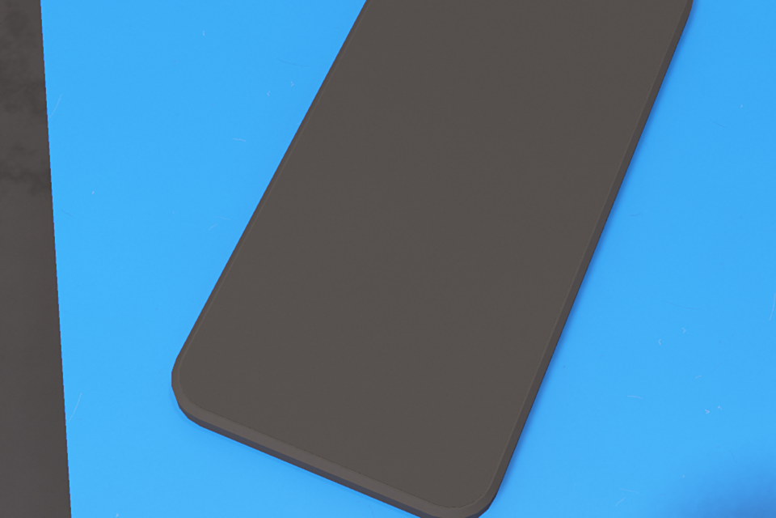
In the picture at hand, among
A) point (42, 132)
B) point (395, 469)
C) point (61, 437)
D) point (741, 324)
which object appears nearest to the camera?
point (395, 469)

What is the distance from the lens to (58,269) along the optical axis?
1.058 ft

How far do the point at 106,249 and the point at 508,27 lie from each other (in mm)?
110

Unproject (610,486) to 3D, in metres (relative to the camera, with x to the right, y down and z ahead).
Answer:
(0.047, 0.048, 0.301)

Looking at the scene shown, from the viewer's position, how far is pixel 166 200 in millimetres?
331

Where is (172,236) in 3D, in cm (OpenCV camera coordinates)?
(-5.0, -0.5, 32.7)

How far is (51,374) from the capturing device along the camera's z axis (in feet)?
2.604

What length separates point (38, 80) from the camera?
0.881 m

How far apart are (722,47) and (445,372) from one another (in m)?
0.115

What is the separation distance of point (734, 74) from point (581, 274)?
7.2 cm

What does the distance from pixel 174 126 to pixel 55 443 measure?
1.556 ft

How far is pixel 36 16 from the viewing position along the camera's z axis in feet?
2.961

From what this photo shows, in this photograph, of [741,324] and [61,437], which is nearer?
[741,324]

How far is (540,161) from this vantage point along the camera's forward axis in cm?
32.7

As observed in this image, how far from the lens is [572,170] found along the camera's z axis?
326mm

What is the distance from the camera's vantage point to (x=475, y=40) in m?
0.341

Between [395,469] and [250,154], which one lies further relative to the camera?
[250,154]

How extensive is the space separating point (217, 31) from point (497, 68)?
0.071 metres

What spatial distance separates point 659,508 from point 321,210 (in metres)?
0.099

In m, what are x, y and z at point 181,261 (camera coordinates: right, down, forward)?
(-0.047, 0.001, 0.324)

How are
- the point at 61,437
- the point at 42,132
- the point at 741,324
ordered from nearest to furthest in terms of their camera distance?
the point at 741,324 → the point at 61,437 → the point at 42,132

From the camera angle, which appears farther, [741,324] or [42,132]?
[42,132]

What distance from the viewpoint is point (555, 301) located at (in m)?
0.311
